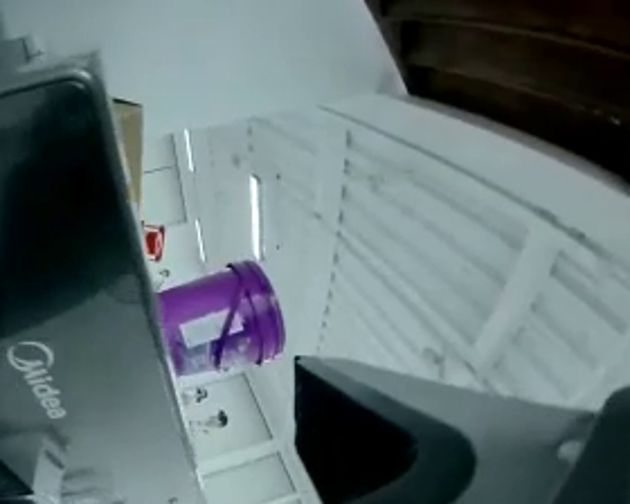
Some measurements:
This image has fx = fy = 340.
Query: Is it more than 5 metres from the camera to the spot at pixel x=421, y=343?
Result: nope
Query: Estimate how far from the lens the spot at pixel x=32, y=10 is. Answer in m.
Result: 0.785 metres
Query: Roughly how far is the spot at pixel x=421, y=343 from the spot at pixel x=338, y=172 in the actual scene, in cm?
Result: 154.6 centimetres
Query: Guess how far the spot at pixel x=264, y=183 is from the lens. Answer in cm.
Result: 465.6 centimetres
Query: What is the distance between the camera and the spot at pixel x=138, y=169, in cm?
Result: 111.7 centimetres
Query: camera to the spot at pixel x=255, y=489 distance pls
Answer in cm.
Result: 541.9 centimetres
